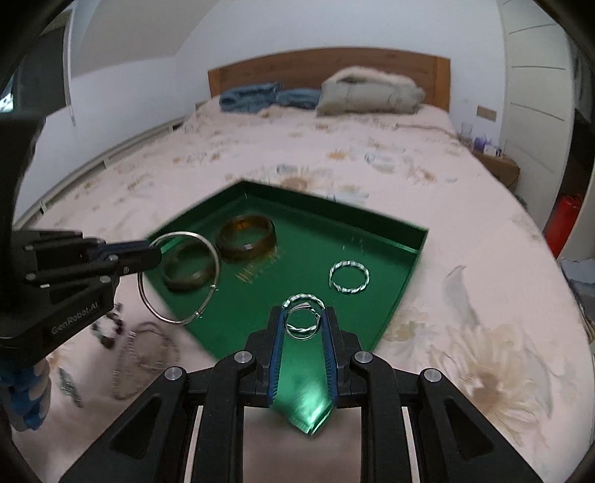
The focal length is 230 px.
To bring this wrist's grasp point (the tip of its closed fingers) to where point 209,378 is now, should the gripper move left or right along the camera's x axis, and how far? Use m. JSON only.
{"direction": "left", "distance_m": 0.031}

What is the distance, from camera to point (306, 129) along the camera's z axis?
0.812 meters

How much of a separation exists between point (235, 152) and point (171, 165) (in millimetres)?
241

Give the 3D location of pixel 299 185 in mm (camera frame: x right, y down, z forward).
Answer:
(-7, -117, 387)

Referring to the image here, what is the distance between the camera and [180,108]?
1.706m

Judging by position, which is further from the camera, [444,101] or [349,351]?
[444,101]

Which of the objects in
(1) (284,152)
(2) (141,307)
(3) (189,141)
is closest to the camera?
(2) (141,307)

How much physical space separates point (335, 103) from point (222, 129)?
1.986 feet

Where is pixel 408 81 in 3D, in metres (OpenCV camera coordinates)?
(0.565, -0.923, 0.879)

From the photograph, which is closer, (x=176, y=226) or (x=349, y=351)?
(x=349, y=351)

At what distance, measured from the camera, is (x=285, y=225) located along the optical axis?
301 millimetres

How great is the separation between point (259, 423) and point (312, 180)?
0.375m

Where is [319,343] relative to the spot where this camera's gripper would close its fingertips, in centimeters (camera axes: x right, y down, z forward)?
(1.2, 3.5, 4.4)

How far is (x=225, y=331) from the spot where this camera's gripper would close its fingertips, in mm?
95

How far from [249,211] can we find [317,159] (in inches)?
9.65

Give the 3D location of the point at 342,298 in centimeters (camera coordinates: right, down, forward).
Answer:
(3.6, 4.1, 20.6)

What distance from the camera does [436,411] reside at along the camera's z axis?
0.044 meters

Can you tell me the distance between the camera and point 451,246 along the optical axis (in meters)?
0.239

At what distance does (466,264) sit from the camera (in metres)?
0.212

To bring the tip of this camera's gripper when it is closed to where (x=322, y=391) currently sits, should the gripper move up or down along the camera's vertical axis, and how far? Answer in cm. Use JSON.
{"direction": "down", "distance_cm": 6.2}

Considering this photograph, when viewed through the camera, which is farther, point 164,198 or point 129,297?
point 164,198

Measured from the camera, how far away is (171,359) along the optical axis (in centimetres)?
16.1

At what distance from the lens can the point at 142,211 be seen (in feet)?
1.258

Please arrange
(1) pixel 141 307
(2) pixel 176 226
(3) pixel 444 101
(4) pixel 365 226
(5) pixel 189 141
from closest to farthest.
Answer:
(1) pixel 141 307 → (4) pixel 365 226 → (2) pixel 176 226 → (5) pixel 189 141 → (3) pixel 444 101

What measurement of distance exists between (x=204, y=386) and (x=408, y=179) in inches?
18.00

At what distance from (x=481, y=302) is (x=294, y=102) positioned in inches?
53.99

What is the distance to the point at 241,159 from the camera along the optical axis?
0.549 meters
